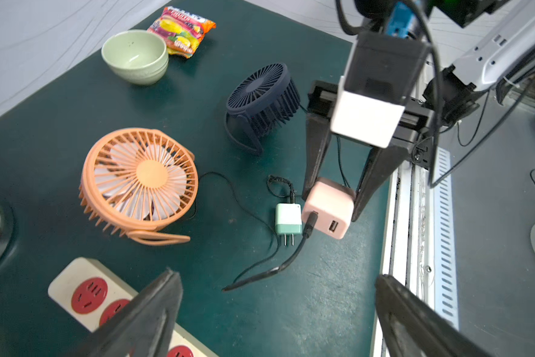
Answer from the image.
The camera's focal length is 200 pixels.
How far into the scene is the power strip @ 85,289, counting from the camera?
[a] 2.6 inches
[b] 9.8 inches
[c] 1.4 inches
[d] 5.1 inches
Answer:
[b]
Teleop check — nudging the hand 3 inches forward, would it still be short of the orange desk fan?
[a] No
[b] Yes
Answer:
[b]
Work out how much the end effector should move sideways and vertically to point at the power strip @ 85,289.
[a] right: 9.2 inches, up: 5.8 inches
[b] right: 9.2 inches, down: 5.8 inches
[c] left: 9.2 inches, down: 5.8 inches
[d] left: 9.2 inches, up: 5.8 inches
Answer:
[c]
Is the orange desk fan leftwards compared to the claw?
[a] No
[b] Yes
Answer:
[b]
